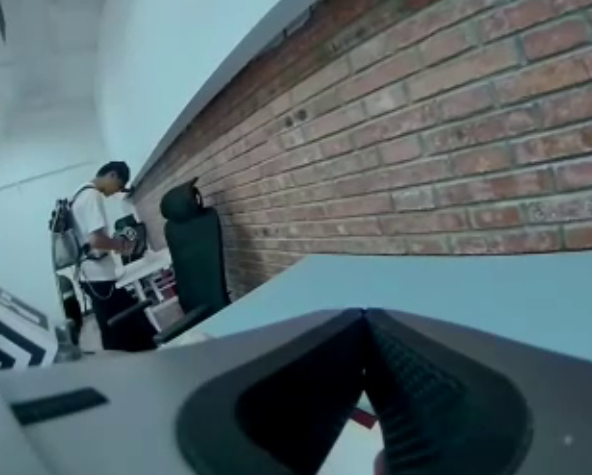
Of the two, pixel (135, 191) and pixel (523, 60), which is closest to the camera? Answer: Pixel (523, 60) is closest.
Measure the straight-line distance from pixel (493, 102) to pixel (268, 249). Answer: roughly 40.7 inches
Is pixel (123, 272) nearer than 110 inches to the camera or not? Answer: yes
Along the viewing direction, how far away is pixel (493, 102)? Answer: About 15.3 inches.
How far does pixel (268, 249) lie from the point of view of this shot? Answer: 50.1 inches.
